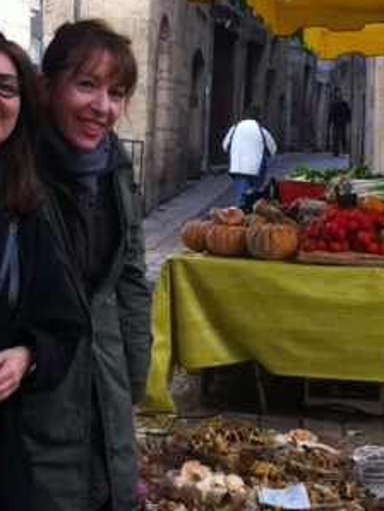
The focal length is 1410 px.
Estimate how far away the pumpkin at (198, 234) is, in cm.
817.2
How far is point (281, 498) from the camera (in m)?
3.338
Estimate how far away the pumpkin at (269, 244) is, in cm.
789.1
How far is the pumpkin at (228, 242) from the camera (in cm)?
802.3
